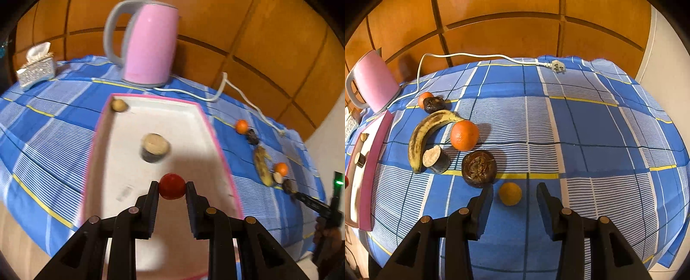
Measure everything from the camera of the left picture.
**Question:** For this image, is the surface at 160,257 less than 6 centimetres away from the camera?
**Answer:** no

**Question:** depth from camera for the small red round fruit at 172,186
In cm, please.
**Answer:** It's about 11.5 centimetres away.

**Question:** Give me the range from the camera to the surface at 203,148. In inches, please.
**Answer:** Depth: 9.4 inches.

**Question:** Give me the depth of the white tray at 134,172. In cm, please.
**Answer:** It's about 17.5 centimetres away.

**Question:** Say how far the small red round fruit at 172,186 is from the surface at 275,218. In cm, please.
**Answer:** That's roughly 25.2 centimetres.

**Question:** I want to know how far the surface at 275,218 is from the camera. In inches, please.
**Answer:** 7.2 inches.

